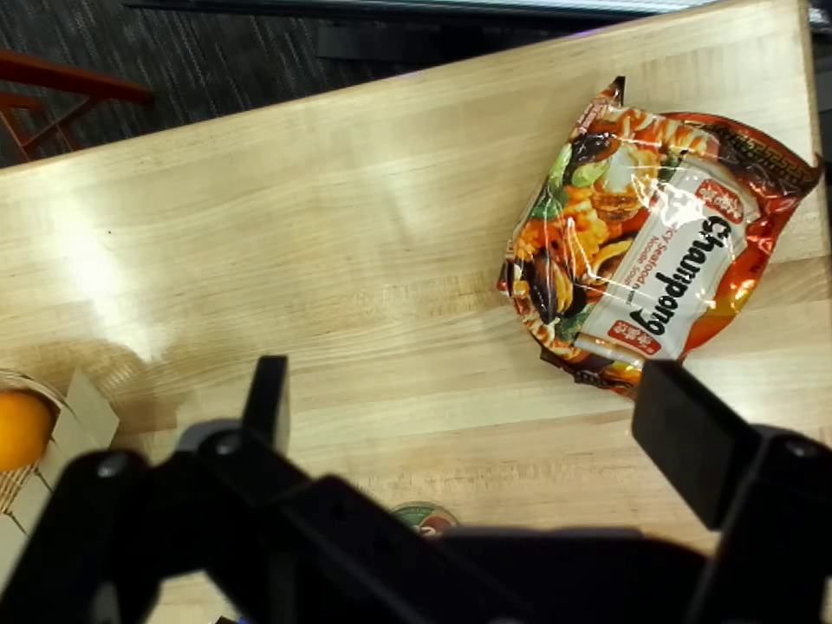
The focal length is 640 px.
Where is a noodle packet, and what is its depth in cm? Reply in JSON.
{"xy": [664, 202], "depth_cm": 34.9}
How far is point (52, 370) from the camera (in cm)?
47.6
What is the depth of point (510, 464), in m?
0.43
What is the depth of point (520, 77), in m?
0.39
